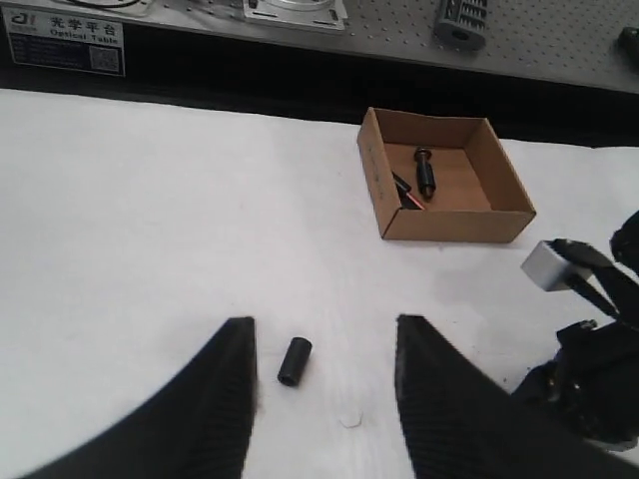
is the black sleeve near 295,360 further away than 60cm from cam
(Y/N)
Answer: N
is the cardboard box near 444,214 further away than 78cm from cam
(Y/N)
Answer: N
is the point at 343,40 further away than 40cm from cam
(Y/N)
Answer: Y
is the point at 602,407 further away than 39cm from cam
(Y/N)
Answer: N
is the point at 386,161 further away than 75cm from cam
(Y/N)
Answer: N
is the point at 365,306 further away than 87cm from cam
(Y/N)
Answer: N
